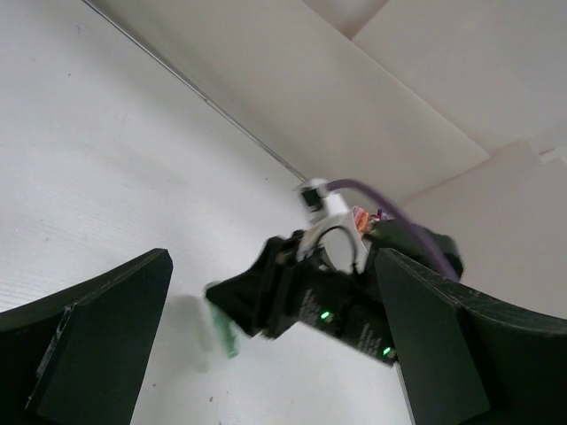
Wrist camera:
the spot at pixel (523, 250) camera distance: 0.778 metres
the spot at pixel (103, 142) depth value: 0.390 metres
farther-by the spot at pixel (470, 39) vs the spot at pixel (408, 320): 0.504 metres
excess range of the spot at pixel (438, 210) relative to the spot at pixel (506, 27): 0.341 metres
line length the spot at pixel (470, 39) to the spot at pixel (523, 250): 0.473 metres
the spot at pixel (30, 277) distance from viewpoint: 0.271 metres
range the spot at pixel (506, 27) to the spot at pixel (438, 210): 0.466 metres
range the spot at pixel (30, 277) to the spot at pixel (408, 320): 0.289 metres
